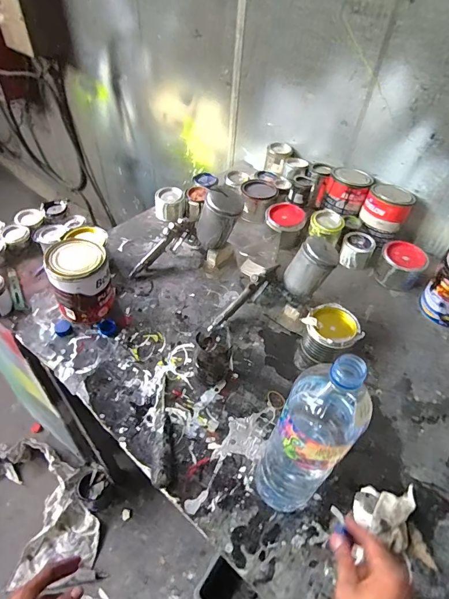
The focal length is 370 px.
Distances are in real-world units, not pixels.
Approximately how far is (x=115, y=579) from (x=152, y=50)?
1.74 meters

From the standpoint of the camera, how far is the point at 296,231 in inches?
35.86

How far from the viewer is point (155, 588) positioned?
1.22 m

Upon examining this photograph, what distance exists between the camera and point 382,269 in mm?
864

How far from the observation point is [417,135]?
2.838ft

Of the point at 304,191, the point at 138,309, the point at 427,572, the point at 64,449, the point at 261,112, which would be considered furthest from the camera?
the point at 64,449

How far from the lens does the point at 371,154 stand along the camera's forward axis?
0.95 meters

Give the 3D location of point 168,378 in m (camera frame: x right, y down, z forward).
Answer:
(-0.102, 0.145, 0.685)

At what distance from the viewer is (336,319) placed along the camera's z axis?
0.72 meters

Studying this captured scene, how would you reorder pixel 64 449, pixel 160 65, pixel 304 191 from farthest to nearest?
pixel 64 449
pixel 160 65
pixel 304 191

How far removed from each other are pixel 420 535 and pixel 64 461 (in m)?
1.29

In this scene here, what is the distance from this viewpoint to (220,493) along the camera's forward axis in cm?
56.0

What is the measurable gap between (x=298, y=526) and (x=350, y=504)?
3.57 inches

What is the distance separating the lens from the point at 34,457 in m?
1.44

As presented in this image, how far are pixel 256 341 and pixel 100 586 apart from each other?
1.06 meters

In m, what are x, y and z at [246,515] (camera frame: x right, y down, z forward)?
(0.032, 0.313, 0.544)

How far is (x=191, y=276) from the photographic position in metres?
0.87

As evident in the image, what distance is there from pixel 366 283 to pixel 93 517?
122.2 centimetres

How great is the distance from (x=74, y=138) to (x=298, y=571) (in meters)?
2.06

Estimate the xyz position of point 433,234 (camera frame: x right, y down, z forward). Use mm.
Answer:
(540, -170, 971)

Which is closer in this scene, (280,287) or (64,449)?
(280,287)

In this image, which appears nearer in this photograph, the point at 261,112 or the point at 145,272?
the point at 145,272

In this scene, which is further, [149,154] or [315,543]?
[149,154]
